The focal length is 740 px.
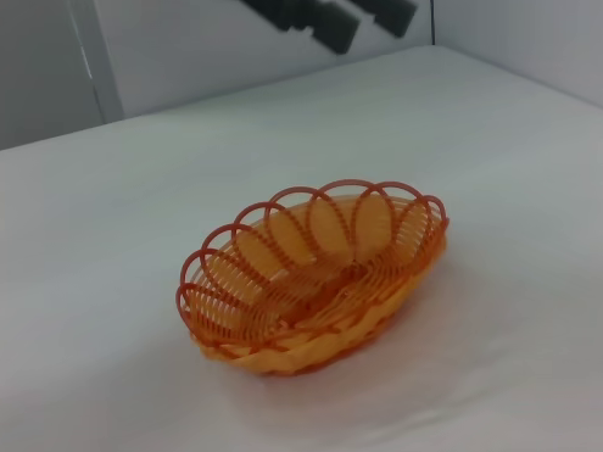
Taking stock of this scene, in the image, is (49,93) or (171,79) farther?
(49,93)

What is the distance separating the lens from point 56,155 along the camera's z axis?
0.77 m

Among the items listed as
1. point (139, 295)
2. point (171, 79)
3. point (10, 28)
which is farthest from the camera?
point (10, 28)

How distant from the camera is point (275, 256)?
1.614 ft

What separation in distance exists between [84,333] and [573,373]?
29.0cm

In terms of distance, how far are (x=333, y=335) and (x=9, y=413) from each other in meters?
0.19

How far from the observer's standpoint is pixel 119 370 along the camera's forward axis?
1.417 ft

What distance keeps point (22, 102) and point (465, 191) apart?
74.5 centimetres

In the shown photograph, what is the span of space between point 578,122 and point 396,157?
0.16 m

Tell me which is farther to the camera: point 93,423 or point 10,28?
point 10,28

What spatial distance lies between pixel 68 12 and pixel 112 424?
2.600ft

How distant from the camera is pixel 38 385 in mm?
431

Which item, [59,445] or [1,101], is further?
[1,101]

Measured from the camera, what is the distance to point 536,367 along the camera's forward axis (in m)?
0.39

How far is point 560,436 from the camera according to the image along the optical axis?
345mm

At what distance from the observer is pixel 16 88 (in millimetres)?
1056

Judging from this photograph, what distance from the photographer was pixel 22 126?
1082 mm

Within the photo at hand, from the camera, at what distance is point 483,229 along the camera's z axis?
20.29 inches

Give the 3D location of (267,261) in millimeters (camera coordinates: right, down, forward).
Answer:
(-23, 24, 490)

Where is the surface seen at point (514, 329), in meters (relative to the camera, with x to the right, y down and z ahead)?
(0.118, 0.058, 0.416)

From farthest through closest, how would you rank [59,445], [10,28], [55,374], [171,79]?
[10,28], [171,79], [55,374], [59,445]

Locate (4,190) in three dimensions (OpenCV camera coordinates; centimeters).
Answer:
(-28.3, -3.4, 70.1)

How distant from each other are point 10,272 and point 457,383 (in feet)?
1.14
